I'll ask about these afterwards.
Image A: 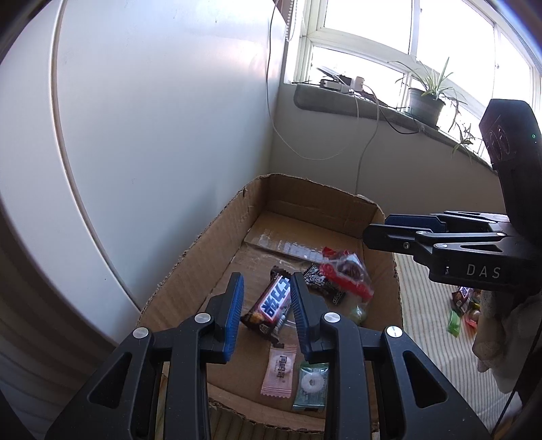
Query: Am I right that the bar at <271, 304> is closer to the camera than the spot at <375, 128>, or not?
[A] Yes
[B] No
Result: A
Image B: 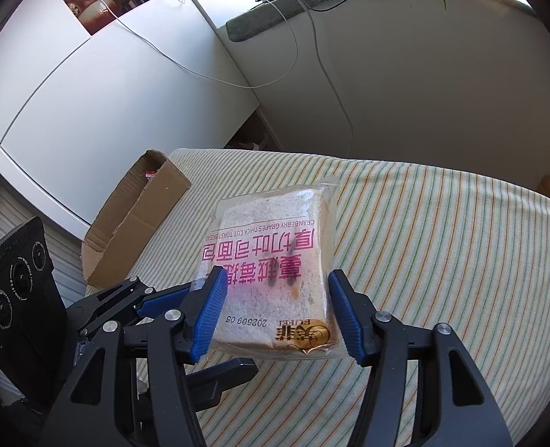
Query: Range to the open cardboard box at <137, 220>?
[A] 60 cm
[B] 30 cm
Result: B
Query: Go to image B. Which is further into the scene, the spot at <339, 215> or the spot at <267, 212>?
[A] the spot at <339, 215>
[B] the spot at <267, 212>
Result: A
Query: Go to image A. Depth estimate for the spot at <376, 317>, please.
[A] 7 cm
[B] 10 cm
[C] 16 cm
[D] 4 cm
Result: C
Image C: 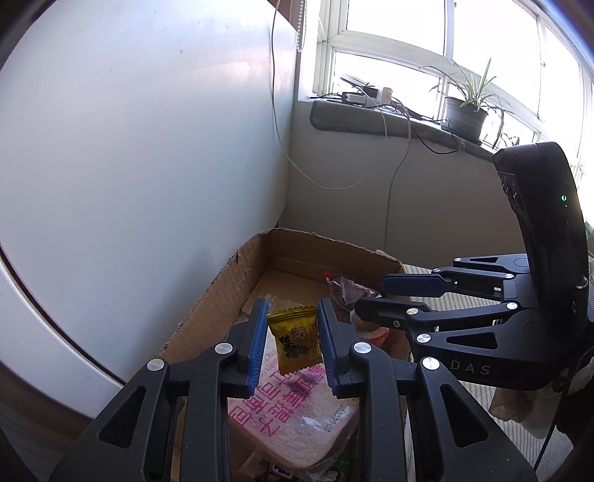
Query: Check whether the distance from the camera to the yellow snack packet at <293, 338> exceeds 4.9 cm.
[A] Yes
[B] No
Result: A
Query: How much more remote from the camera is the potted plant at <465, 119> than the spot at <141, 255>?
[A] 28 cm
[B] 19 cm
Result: A
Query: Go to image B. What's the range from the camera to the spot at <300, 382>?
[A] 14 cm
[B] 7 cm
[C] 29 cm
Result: A
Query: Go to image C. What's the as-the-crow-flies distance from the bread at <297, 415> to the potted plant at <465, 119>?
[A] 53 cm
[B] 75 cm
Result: B
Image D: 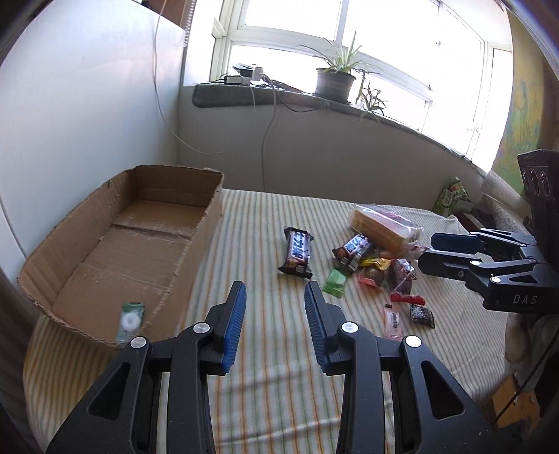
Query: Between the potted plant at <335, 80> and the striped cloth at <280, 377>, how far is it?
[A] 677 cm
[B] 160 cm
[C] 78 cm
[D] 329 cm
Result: C
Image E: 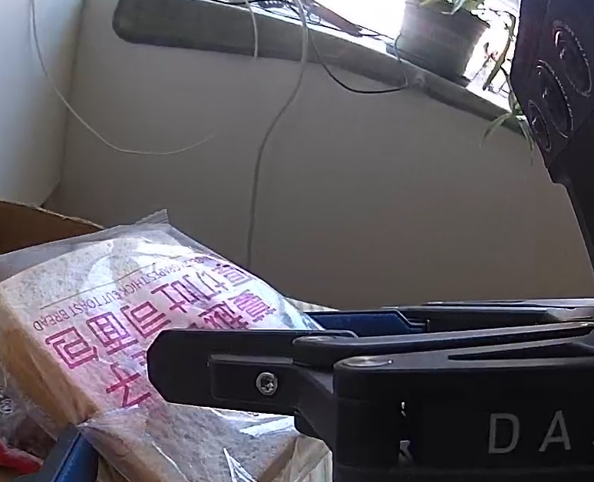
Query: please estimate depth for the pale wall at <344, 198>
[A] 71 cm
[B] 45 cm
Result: A
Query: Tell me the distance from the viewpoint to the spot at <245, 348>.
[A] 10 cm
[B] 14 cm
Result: A
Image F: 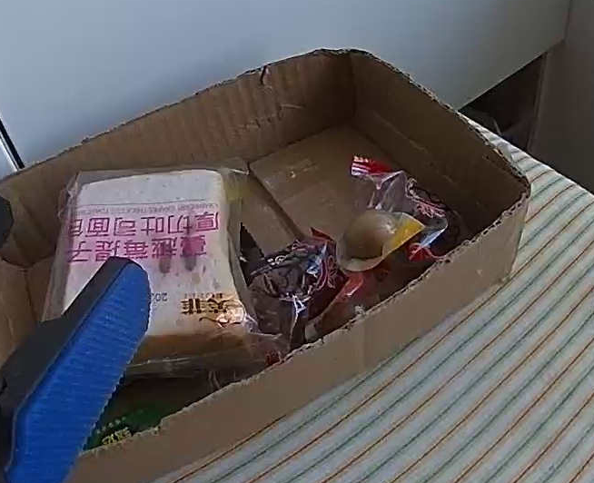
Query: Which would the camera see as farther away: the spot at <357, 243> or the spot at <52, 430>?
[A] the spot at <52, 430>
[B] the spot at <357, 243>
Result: B
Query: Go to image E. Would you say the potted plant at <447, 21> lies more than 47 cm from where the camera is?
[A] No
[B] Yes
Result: B
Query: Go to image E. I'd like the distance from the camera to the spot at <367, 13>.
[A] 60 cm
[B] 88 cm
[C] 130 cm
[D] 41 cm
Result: C
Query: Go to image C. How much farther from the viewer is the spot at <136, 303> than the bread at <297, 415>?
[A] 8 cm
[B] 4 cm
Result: B
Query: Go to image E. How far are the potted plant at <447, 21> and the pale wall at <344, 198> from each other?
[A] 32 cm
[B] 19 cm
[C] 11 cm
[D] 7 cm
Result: A
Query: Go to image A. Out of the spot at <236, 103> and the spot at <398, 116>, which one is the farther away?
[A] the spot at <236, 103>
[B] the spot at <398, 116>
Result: B
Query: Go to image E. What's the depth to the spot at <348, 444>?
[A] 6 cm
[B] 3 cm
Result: A
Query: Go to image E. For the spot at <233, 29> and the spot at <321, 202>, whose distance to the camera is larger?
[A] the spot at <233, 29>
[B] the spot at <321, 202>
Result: B
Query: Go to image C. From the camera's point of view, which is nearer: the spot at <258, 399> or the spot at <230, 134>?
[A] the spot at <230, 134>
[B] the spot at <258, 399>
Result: B
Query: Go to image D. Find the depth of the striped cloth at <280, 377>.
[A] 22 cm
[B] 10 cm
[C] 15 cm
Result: C
